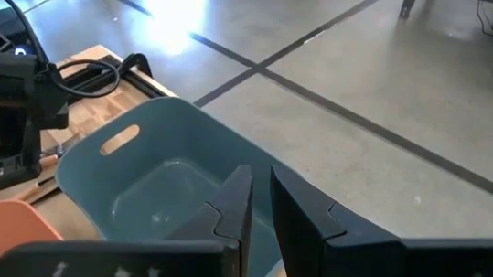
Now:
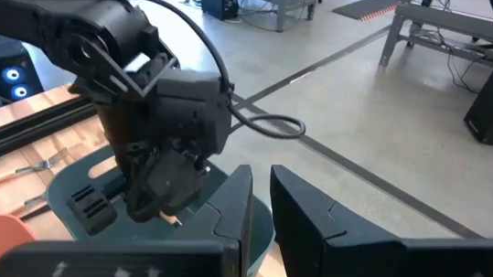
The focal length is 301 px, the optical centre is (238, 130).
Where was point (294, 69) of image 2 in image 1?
[307, 28]
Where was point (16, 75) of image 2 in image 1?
[22, 53]
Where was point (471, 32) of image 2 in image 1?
out of view
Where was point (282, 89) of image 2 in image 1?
[295, 50]
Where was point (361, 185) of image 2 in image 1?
[384, 146]
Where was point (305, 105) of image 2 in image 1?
[320, 66]
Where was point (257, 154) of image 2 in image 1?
[274, 119]
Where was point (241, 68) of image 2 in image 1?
[251, 31]
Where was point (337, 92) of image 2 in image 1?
[354, 50]
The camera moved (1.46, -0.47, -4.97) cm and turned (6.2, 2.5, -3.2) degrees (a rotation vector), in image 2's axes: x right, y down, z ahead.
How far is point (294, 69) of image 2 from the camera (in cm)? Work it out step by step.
Same point in image 1: (307, 28)
Lens distortion: small
Corrected for the turn = (307, 28) rotated by (-6.2, -2.5, 3.2) degrees = (296, 67)
Disparity in x = 296 - 294 = 2 px, too small to triangulate
Depth by eye ≈ 274.5 cm
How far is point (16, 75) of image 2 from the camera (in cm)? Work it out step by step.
Same point in image 1: (22, 53)
Lens distortion: small
Corrected for the turn = (22, 53) rotated by (-6.2, -2.5, 3.2) degrees = (11, 73)
Disparity in x = 11 - 16 = -5 px, too small to triangulate
Depth by eye ≈ 189.6 cm
